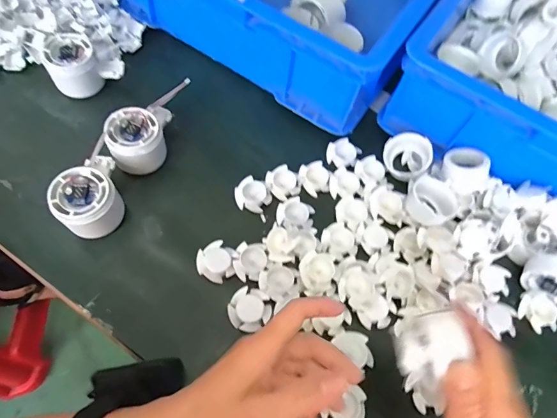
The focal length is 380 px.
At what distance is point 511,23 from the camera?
1.677 feet

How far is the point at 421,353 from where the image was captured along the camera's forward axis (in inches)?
10.23

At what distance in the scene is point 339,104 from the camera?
450mm

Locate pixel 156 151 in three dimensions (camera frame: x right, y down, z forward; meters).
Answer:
(-0.131, -0.062, 0.407)

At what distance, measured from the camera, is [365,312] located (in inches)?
14.91

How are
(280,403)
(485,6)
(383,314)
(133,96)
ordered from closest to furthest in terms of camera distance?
(280,403) < (383,314) < (133,96) < (485,6)

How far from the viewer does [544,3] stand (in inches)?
19.17

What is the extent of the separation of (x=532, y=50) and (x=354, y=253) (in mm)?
364

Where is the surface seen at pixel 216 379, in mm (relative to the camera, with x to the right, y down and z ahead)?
(-40, 109, 241)

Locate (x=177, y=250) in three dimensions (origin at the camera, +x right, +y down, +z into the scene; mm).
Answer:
(-108, 44, 405)

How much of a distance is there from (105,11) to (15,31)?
109 mm

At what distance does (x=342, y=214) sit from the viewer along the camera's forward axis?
1.407 ft

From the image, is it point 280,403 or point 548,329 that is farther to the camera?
point 548,329

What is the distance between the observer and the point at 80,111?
46.4 cm

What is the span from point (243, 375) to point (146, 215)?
0.234m

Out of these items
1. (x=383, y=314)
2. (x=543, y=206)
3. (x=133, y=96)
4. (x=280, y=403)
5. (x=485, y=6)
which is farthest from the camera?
(x=485, y=6)

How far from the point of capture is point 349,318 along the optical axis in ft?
1.214

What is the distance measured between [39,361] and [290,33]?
0.956 m

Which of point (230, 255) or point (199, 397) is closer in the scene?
point (199, 397)

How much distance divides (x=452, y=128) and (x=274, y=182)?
0.214m

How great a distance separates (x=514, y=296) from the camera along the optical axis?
0.410 meters

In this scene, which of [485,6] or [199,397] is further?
[485,6]

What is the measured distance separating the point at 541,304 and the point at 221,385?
356 mm
